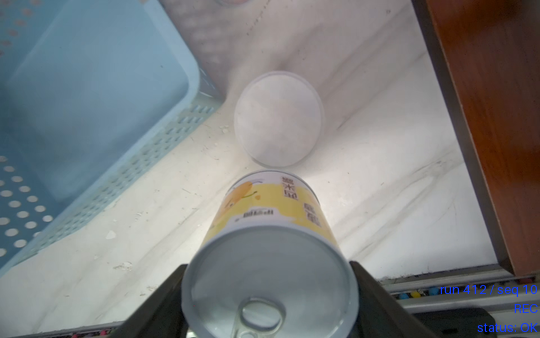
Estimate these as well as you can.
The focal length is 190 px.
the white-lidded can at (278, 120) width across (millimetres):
64
